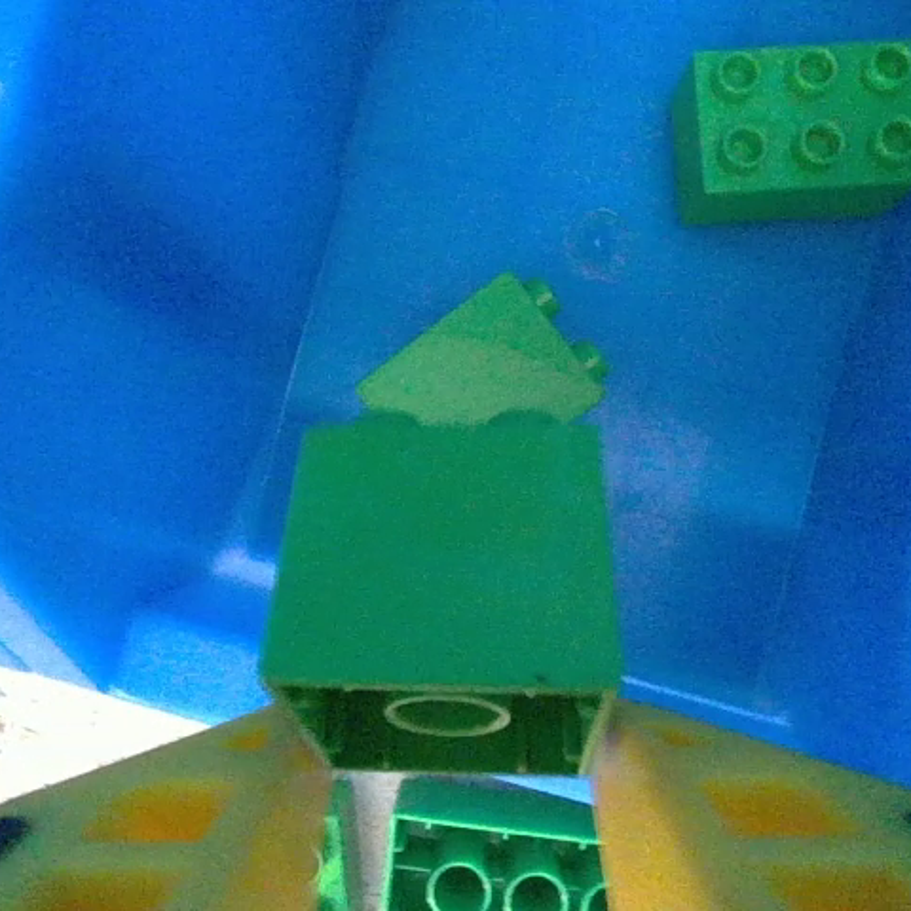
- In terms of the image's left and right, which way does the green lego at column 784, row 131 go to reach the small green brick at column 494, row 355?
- Left.
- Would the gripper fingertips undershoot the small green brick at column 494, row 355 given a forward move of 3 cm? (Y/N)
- Y.
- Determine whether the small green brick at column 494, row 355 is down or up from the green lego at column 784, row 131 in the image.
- Down.
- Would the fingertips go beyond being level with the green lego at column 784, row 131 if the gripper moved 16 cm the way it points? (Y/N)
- Y.
